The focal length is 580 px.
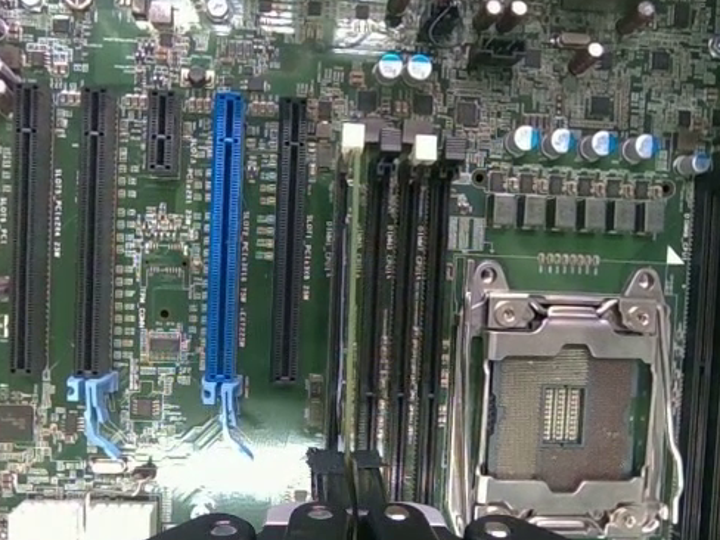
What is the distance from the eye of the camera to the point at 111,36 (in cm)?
18.4

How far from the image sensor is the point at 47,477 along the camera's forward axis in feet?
0.600

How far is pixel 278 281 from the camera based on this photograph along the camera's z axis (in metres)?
0.190

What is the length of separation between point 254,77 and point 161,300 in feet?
0.260

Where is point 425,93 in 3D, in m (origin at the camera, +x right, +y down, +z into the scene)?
(0.022, -0.059, 0.198)

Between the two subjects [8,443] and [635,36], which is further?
[635,36]

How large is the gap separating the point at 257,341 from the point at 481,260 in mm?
81

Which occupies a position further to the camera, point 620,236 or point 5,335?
point 620,236

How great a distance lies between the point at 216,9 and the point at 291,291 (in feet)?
0.312

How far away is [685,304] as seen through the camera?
0.211 metres

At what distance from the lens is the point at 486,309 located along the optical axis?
0.198 m

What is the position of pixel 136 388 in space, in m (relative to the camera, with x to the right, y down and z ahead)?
(-0.074, 0.039, 0.186)

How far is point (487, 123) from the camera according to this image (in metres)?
0.201

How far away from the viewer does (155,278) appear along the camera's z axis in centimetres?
18.7

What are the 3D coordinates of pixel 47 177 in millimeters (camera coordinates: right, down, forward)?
(-100, -30, 179)

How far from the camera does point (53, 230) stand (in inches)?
7.16

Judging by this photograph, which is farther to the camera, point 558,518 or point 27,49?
point 558,518

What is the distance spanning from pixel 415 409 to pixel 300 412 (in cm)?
3.9

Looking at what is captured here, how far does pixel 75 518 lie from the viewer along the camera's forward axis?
17.7 cm

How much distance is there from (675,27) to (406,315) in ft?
0.449

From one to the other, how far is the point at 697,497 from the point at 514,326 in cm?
9.3
